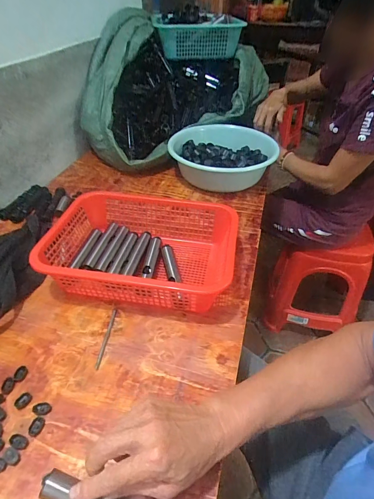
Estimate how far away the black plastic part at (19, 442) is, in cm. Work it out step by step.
Endpoints: (9, 442), (28, 442)
Real size ≈ 2.4 cm
Size in the image = 28 - 9 = 19 px
Focal length ≈ 310 px
Depth = focal length * real size / size in the image = 310 * 2.4 / 19 = 39.2 cm
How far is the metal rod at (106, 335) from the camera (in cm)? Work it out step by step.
Endpoints: (116, 308), (95, 370)
Real size ≈ 10.4 cm
Size in the image = sqrt((116 - 95)^2 + (370 - 308)^2) = 65 px
Depth = focal length * real size / size in the image = 310 * 10.4 / 65 = 49.6 cm
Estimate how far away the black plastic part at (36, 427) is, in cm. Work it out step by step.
Endpoints: (42, 417), (31, 436)
Real size ≈ 2.8 cm
Size in the image = sqrt((42 - 31)^2 + (436 - 417)^2) = 22 px
Depth = focal length * real size / size in the image = 310 * 2.8 / 22 = 39.5 cm
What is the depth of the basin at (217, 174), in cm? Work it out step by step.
Endpoints: (167, 151), (279, 151)
Real size ≈ 32.1 cm
Size in the image = 279 - 167 = 112 px
Depth = focal length * real size / size in the image = 310 * 32.1 / 112 = 88.8 cm
